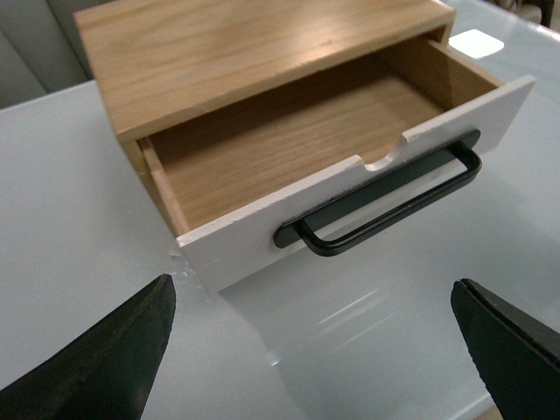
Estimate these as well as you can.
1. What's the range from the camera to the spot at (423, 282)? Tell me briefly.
40.8cm.
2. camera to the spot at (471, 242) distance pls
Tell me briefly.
Looks like 43.5cm.
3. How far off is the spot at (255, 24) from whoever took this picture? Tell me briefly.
Somewhere near 35.8cm.
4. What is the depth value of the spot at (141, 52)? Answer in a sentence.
Its depth is about 33.9cm.
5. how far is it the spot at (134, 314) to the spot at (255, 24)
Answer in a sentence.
It's about 35.4cm.
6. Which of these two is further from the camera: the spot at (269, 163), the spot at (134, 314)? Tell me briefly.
Looks like the spot at (269, 163).
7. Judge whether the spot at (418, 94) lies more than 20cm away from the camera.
yes
